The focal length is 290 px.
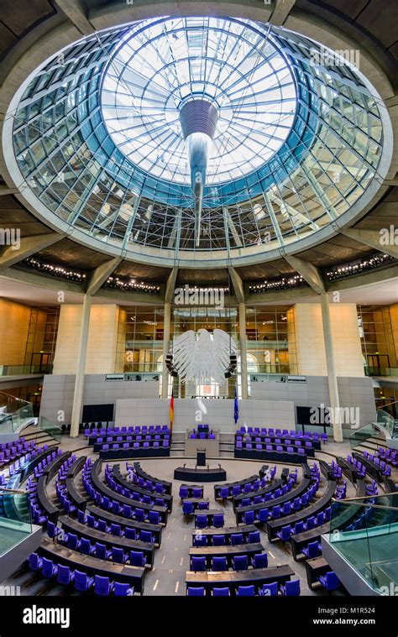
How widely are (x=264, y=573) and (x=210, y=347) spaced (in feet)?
25.6

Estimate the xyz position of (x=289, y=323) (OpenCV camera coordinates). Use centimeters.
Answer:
(982, 55, 3108)

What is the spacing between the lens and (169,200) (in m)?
23.8

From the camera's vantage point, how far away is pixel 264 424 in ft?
80.5

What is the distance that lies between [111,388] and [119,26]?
24773mm

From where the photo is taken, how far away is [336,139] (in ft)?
53.8

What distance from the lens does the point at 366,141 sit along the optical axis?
14.2 metres

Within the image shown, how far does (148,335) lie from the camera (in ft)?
105

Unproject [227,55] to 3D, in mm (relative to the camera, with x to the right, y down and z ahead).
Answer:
(1510, -14109, 15328)

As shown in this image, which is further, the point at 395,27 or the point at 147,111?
the point at 147,111

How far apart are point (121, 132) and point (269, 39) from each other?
10.5 meters

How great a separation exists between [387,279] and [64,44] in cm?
2246

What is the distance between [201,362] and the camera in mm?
13070

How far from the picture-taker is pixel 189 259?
25.6m

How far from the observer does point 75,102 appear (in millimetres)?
15719

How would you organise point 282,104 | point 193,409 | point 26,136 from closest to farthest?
point 26,136 < point 282,104 < point 193,409

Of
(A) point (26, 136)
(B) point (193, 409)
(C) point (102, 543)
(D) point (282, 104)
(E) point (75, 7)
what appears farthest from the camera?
(B) point (193, 409)

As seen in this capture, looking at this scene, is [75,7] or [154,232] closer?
[75,7]

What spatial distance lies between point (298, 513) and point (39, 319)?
3077 cm

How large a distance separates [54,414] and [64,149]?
2128 cm

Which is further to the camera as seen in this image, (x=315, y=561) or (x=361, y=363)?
(x=361, y=363)

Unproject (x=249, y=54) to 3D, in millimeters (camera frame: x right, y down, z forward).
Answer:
(2630, -13692, 14781)

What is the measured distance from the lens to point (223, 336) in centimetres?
1351
